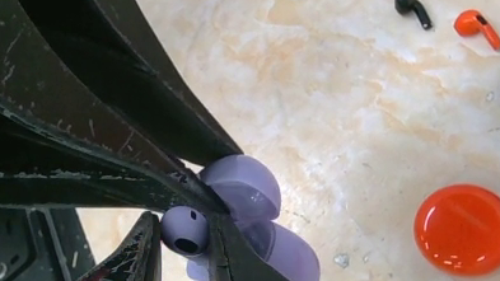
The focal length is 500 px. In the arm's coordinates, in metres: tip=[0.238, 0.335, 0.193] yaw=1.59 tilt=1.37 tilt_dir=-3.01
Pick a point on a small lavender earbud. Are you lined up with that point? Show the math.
Small lavender earbud: pixel (185, 226)
Where the gripper would land, going straight down: (190, 225)
Error right in the image ≈ 0.004 m
Error up in the image ≈ -0.004 m
Image right, in the arm's axes = (cos(yaw), sin(yaw)) = (cos(1.59), sin(1.59)) = (-0.019, 1.000)
Image up, in the arm's axes = (-sin(yaw), cos(yaw)) = (-1.000, -0.019)
Move = error right × image right + error up × image up = 0.004 × (-0.019, 1.000) + (-0.004) × (-1.000, -0.019) = (0.004, 0.004) m
Goal = tip + move = (0.238, 0.335) + (0.004, 0.004) = (0.242, 0.339) m
Length of the move = √(0.004² + 0.004²) = 0.006 m
Lined up (within 0.02 m)? 0.006 < 0.02, so yes
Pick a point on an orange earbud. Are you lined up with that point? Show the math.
Orange earbud: pixel (471, 23)
Where the gripper would land, going straight down: (190, 225)
Error right in the image ≈ 0.102 m
Error up in the image ≈ 0.160 m
Image right, in the arm's axes = (cos(yaw), sin(yaw)) = (cos(1.59), sin(1.59)) = (-0.019, 1.000)
Image up, in the arm's axes = (-sin(yaw), cos(yaw)) = (-1.000, -0.019)
Move = error right × image right + error up × image up = 0.102 × (-0.019, 1.000) + 0.160 × (-1.000, -0.019) = (-0.162, 0.099) m
Goal = tip + move = (0.238, 0.335) + (-0.162, 0.099) = (0.076, 0.434) m
Length of the move = √((-0.162)² + 0.099²) = 0.190 m
Lined up (within 0.02 m)? 0.190 ≥ 0.02, so no
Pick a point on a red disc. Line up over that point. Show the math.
Red disc: pixel (465, 229)
Where the gripper would land, going straight down: (190, 225)
Error right in the image ≈ 0.072 m
Error up in the image ≈ 0.033 m
Image right, in the arm's axes = (cos(yaw), sin(yaw)) = (cos(1.59), sin(1.59)) = (-0.019, 1.000)
Image up, in the arm's axes = (-sin(yaw), cos(yaw)) = (-1.000, -0.019)
Move = error right × image right + error up × image up = 0.072 × (-0.019, 1.000) + 0.033 × (-1.000, -0.019) = (-0.034, 0.071) m
Goal = tip + move = (0.238, 0.335) + (-0.034, 0.071) = (0.204, 0.406) m
Length of the move = √((-0.034)² + 0.071²) = 0.079 m
Lined up to begin with (within 0.02 m)? 0.079 ≥ 0.02, so no
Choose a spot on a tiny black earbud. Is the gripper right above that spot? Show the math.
Tiny black earbud: pixel (405, 4)
Where the gripper would land, going straight down: (190, 225)
Error right in the image ≈ 0.070 m
Error up in the image ≈ 0.191 m
Image right, in the arm's axes = (cos(yaw), sin(yaw)) = (cos(1.59), sin(1.59)) = (-0.019, 1.000)
Image up, in the arm's axes = (-sin(yaw), cos(yaw)) = (-1.000, -0.019)
Move = error right × image right + error up × image up = 0.070 × (-0.019, 1.000) + 0.191 × (-1.000, -0.019) = (-0.192, 0.066) m
Goal = tip + move = (0.238, 0.335) + (-0.192, 0.066) = (0.046, 0.401) m
Length of the move = √((-0.192)² + 0.066²) = 0.203 m
Lined up (within 0.02 m)? 0.203 ≥ 0.02, so no
